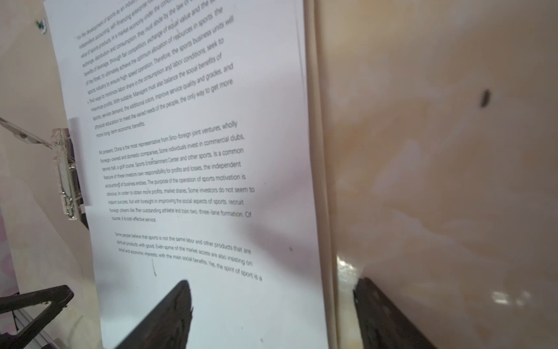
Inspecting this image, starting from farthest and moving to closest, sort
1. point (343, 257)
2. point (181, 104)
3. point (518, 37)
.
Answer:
point (181, 104)
point (343, 257)
point (518, 37)

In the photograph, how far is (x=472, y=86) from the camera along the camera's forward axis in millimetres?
71

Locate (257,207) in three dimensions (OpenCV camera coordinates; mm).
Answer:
(-11, 16, 115)

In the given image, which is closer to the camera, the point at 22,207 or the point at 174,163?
the point at 174,163

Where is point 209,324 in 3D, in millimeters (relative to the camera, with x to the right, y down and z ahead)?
(-48, 96, 150)

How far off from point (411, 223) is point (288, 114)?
0.065 m

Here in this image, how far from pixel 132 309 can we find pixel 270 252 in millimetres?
171

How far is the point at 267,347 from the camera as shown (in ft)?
0.424

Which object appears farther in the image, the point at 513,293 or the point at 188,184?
the point at 188,184

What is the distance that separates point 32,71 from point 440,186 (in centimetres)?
37.3

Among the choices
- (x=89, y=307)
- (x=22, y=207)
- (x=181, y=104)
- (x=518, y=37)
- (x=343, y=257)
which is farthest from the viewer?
(x=22, y=207)

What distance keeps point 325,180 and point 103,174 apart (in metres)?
0.190

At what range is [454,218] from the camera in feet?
0.258

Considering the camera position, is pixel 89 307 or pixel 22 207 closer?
pixel 89 307

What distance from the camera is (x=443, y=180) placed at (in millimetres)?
78

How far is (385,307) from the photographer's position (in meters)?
0.077

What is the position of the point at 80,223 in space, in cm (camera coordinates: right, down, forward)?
(-21.0, 4.8, 22.5)

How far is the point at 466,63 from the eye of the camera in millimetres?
70

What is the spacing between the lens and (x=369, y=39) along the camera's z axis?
0.266 feet

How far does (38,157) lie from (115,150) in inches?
7.52

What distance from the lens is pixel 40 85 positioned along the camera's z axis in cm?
22.0

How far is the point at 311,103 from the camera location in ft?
0.306

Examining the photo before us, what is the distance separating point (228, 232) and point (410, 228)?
0.091 metres
